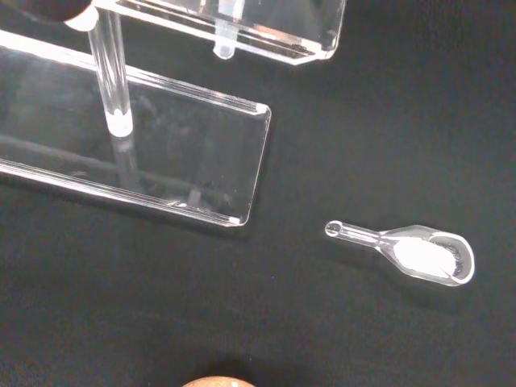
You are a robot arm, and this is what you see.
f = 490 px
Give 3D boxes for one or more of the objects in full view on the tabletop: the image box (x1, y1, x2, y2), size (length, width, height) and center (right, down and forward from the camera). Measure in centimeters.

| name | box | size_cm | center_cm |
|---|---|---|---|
| clear plastic scoop | [325, 221, 475, 286] | [10.3, 3.3, 1.8] | [10.0, 3.9, 34.5] |

